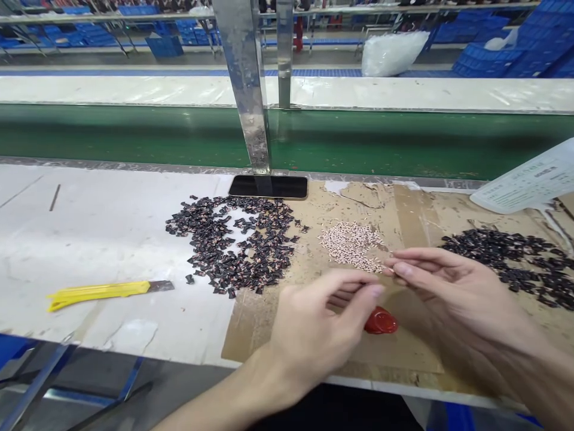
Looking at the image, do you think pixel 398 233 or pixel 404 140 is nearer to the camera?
pixel 398 233

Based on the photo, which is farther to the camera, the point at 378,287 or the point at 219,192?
the point at 219,192

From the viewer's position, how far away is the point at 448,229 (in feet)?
1.109

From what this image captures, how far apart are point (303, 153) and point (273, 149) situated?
8.3 centimetres

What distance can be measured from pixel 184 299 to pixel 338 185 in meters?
0.382

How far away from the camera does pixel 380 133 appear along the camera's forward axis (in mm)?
555

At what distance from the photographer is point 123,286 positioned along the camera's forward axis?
0.262 metres

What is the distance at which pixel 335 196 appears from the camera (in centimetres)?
37.9

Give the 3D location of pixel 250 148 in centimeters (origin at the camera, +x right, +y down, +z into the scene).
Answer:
(-6.8, -16.2, 33.6)

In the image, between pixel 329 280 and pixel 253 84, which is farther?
pixel 253 84

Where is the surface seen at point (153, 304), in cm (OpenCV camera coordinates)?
(-19.2, 16.9, 25.6)

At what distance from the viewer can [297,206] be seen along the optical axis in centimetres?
36.2

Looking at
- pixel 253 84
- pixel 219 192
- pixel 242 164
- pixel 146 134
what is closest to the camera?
pixel 253 84

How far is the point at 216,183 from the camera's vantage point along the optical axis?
1.321 ft

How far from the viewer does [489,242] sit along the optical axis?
12.59 inches

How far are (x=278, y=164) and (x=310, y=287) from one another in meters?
0.393

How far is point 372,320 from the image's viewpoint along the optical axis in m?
0.223

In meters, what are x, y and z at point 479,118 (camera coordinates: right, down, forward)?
(0.580, -0.388, 0.591)

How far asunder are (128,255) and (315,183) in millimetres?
389

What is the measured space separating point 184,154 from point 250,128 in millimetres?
274

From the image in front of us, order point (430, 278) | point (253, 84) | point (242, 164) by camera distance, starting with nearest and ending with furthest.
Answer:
point (430, 278)
point (253, 84)
point (242, 164)

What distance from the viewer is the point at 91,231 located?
329 mm

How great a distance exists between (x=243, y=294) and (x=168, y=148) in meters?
0.524
